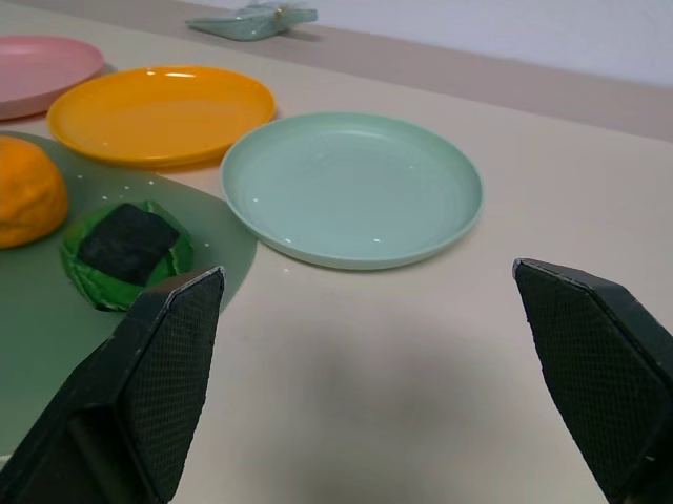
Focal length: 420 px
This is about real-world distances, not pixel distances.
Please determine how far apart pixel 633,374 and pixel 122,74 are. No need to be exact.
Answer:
Approximately 20 inches.
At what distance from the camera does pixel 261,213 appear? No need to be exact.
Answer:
Approximately 12 inches.
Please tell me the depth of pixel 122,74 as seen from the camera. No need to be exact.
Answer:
Approximately 17 inches.
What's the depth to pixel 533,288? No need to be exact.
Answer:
Approximately 4 inches.
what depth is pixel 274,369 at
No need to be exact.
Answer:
Approximately 8 inches.
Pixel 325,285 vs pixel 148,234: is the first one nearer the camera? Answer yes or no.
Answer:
No.
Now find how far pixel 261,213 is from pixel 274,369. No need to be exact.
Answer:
Approximately 5 inches.
